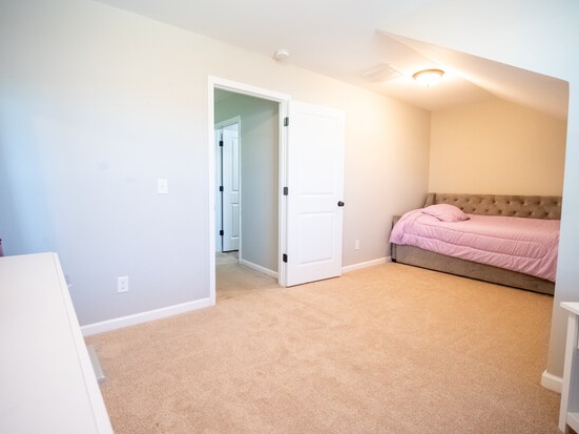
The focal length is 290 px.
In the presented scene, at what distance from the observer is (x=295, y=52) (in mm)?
2766

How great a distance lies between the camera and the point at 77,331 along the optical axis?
718 millimetres

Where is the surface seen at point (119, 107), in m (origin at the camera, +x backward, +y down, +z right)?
(-2.18, -0.81, -1.26)

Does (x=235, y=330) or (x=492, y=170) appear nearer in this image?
(x=235, y=330)

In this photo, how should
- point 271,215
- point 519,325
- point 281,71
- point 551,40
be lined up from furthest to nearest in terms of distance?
point 271,215, point 281,71, point 519,325, point 551,40

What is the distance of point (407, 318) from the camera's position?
2.42 metres

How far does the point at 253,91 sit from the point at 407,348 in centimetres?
254

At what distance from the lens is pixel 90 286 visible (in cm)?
216

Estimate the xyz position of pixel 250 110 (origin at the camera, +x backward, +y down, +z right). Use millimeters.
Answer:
(-3795, -1383, -501)

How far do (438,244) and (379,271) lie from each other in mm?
825

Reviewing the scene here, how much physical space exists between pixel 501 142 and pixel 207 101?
13.8 ft

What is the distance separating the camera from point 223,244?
4.97 metres

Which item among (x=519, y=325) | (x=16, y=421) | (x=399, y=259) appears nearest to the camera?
(x=16, y=421)

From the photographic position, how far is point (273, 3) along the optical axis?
6.73 ft

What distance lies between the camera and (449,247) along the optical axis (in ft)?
11.9

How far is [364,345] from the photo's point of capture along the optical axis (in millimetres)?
2019

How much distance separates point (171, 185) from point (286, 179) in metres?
1.17

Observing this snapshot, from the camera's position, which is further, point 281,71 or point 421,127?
point 421,127

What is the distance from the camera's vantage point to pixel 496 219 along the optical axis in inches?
155

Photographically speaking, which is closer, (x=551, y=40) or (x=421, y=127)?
(x=551, y=40)

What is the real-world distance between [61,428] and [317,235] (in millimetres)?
3034

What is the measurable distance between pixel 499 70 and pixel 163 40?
2.48 meters

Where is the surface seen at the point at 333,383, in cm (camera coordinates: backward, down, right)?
(-163, 92, 25)
